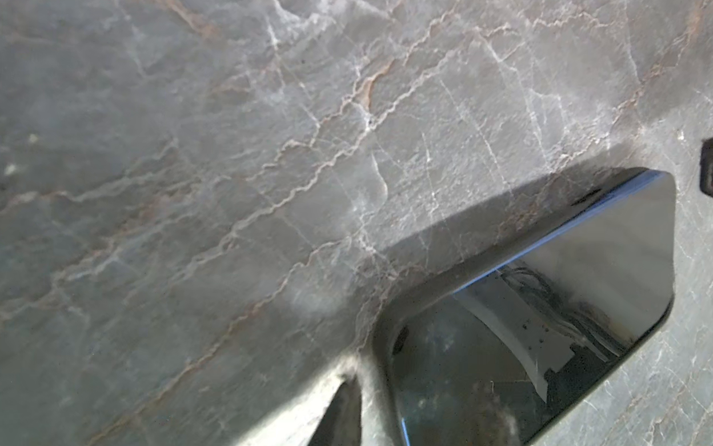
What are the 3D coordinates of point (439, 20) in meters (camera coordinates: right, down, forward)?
(0.027, -0.061, 0.116)

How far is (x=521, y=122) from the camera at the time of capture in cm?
13.3

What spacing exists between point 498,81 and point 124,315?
0.12 metres

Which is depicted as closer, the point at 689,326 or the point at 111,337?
the point at 111,337

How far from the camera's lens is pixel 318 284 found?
11.3cm

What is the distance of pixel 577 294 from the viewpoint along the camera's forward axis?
14.0 cm

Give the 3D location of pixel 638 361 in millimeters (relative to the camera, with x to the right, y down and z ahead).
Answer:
(140, 65, 178)

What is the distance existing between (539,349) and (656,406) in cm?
11.6

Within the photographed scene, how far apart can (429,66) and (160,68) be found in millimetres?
73

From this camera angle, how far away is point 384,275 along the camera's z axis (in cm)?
12.1

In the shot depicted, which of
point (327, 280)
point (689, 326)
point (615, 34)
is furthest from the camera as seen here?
point (689, 326)

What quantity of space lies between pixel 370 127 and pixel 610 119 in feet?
0.38

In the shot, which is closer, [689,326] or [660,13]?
[660,13]

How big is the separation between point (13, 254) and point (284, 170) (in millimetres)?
55

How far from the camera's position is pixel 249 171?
0.10 m

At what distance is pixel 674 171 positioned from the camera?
0.570 ft

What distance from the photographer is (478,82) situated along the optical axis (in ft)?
0.41

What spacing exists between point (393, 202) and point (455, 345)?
46 mm

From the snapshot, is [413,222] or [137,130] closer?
[137,130]

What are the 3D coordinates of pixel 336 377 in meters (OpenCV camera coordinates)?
(-0.005, 0.041, 0.119)

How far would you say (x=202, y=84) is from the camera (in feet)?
0.32

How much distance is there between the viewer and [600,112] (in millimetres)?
148

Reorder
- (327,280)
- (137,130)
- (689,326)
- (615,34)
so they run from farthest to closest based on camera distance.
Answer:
(689,326) > (615,34) > (327,280) > (137,130)
